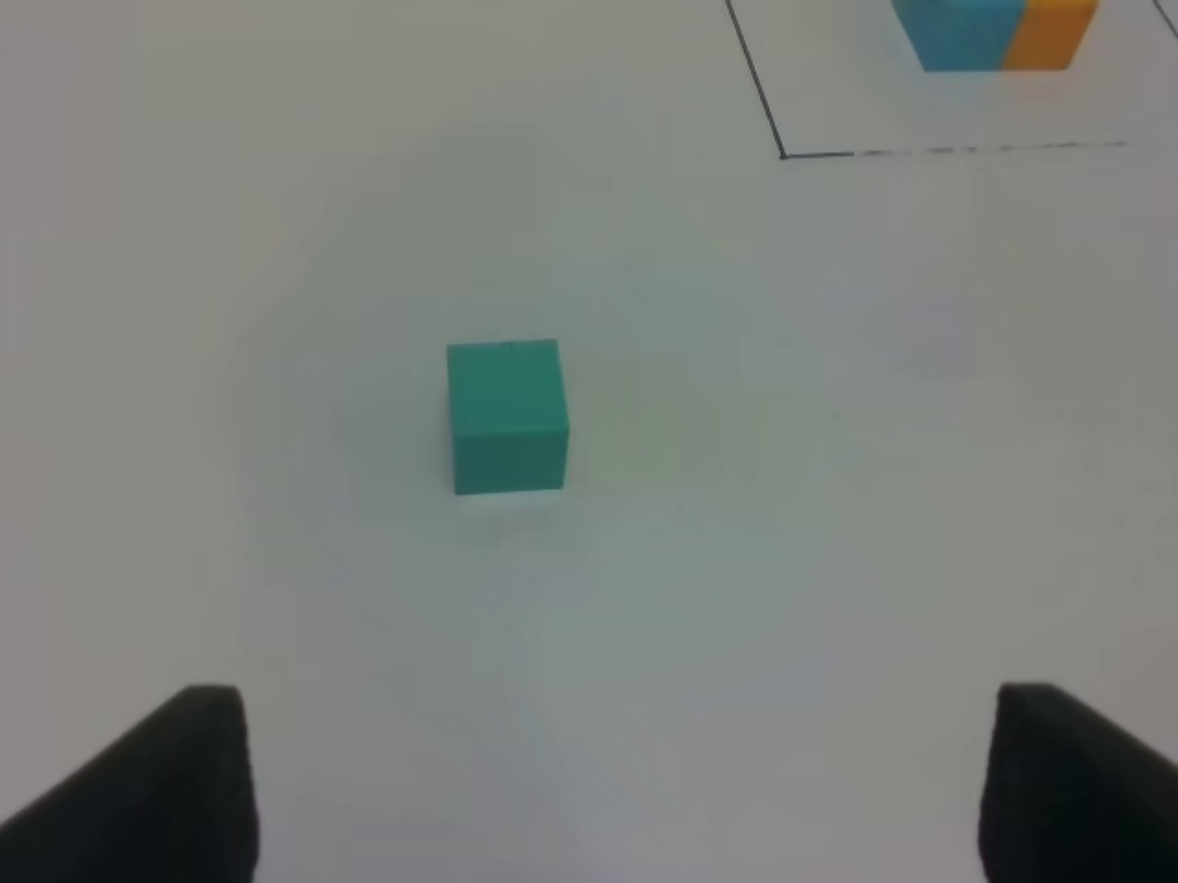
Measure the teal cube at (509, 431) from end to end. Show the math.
Physical size ≈ 5.3 cm
Edge pixels: (504, 343), (513, 491)
Apparent size = √((513 − 504)² + (491 − 343)²) = 148 px
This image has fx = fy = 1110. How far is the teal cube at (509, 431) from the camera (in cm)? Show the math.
Distance from the camera = focal length × physical size ÷ apparent size = 1110 × 5.3 ÷ 148 = 39.8 cm
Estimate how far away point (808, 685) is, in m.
0.371
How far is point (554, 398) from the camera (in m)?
0.387
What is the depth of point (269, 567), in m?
0.378
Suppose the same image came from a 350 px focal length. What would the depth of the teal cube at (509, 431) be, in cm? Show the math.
Distance from the camera = focal length × physical size ÷ apparent size = 350 × 5.3 ÷ 148 = 12.5 cm
